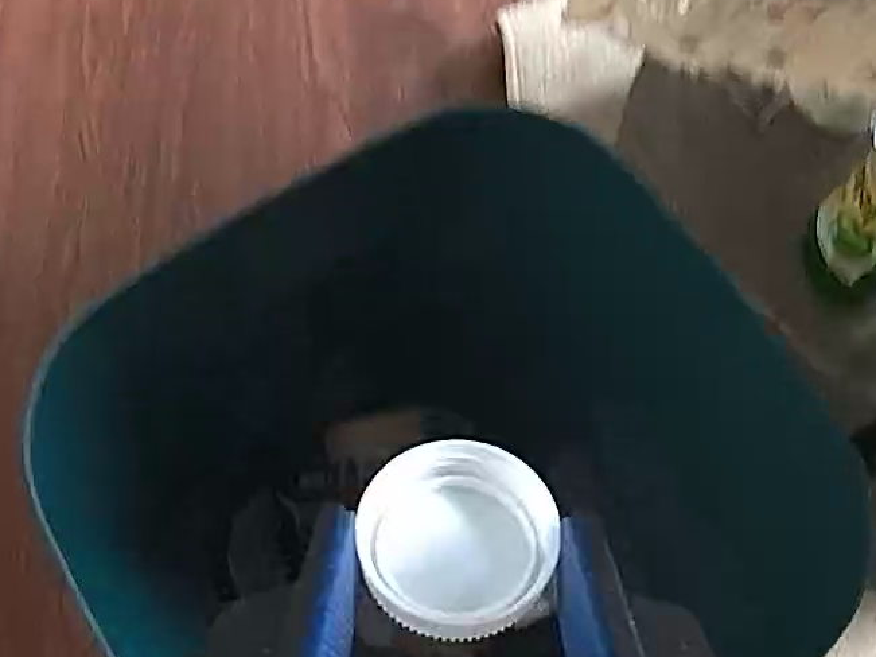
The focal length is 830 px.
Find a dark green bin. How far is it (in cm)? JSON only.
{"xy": [481, 265], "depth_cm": 36.6}
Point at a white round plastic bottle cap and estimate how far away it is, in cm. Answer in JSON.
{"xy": [459, 527], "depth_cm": 12.3}
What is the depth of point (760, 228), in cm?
45.7
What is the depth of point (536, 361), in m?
0.41
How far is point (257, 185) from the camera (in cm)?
58.0
